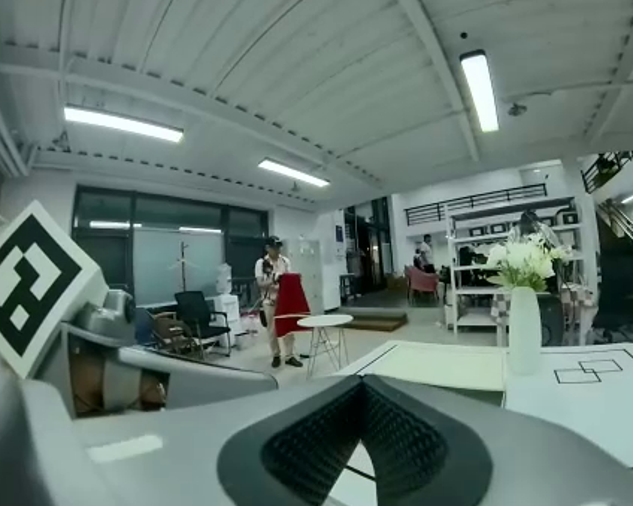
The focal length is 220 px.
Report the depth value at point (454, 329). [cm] Roughly 261.4 centimetres.
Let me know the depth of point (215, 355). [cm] Roughly 304.4 centimetres.
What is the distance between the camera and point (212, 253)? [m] Roughly 4.124 metres.
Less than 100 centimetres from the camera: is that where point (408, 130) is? Nope.
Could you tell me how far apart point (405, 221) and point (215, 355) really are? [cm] Roughly 420.9 centimetres.
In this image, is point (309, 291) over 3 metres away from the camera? Yep.
